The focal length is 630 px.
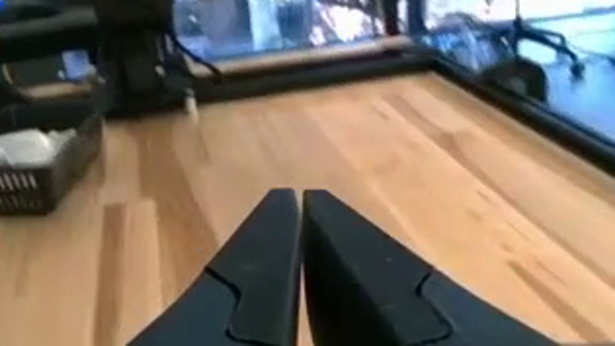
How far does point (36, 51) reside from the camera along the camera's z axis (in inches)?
38.27

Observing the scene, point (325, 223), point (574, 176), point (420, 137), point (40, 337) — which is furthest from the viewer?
point (420, 137)

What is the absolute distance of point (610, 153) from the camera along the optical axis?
0.545 meters

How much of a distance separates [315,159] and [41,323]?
28.8cm

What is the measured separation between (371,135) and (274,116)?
0.407ft

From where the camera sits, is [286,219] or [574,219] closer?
[286,219]

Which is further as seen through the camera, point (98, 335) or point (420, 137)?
point (420, 137)

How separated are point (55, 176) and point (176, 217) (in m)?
0.107

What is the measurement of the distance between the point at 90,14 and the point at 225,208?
2.086 ft

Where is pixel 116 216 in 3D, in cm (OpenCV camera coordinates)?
(-16.0, 3.5, 52.0)

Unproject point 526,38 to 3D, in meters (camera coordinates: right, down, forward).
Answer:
(1.180, -0.740, 3.498)

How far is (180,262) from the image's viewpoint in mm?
454

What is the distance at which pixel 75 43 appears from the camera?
3.245ft

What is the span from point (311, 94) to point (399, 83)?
4.40 inches

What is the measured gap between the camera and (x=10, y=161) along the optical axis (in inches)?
21.44

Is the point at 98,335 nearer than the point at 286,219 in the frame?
No

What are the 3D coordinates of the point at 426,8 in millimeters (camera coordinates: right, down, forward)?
(638, -892, 3422)

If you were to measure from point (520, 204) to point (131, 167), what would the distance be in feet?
1.136

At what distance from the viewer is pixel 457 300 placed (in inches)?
2.77

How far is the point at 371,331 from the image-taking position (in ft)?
0.228

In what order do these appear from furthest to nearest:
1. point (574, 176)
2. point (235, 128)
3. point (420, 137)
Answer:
point (235, 128)
point (420, 137)
point (574, 176)

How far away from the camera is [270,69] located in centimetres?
82.6

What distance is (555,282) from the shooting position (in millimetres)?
417
